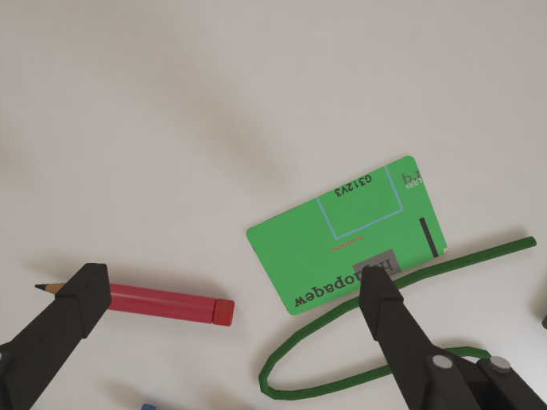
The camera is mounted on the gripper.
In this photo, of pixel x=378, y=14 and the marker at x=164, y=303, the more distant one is the marker at x=164, y=303.
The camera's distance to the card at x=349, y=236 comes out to 6.9 inches.
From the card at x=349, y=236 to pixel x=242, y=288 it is 2.4 inches.
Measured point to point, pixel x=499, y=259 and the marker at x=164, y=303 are 6.6 inches apart.
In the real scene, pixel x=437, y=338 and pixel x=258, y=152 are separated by 5.4 inches, point to point.
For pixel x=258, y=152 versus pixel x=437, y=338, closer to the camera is pixel x=258, y=152.
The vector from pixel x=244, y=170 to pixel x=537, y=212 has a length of 5.5 inches.
